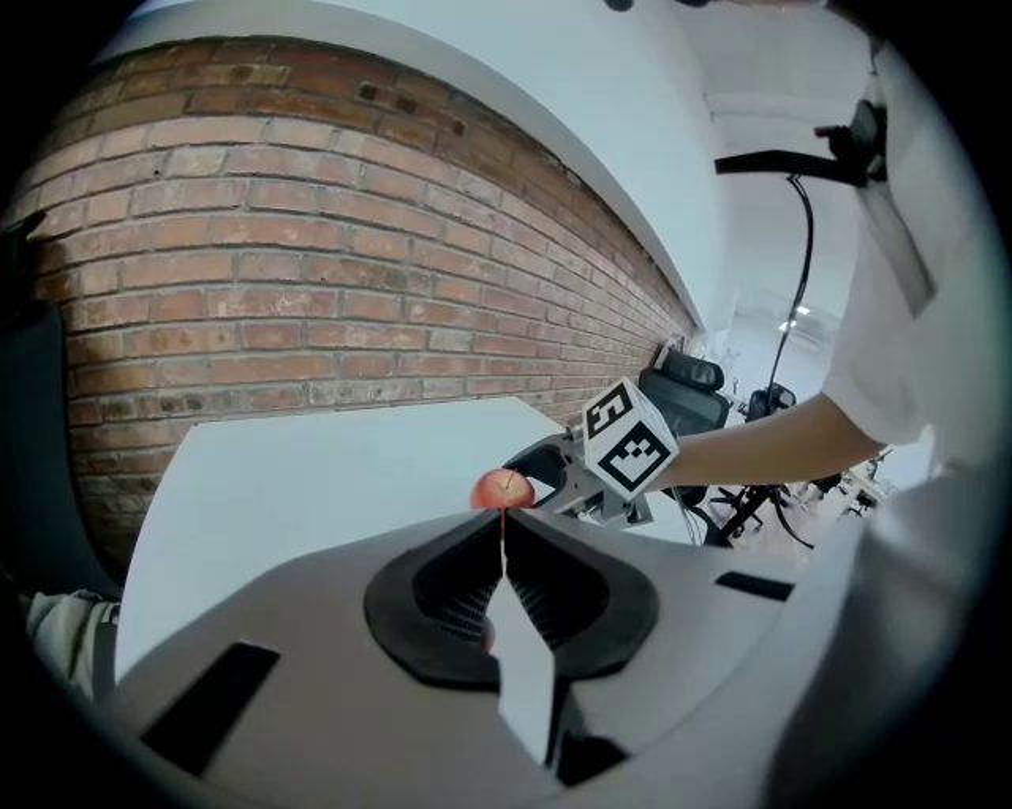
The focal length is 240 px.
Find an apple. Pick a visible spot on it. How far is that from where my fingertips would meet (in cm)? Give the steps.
Where the fingertips would meet: at (518, 509), depth ≈ 11.0 cm
Apple: at (502, 490), depth ≈ 25.5 cm
Forward = object depth - fingertip depth = 25.5 - 11.0 = 14.5 cm
Right of the fingertips ≈ -0.8 cm
Down from the fingertips ≈ 4.8 cm
Total distance = sqrt(forward^2 + right^2 + down^2) = sqrt(14.5^2 + (-0.8)^2 + 4.8^2) = 15.3 cm
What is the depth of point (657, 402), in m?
1.01
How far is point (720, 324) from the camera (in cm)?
224.2
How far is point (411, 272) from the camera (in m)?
0.43
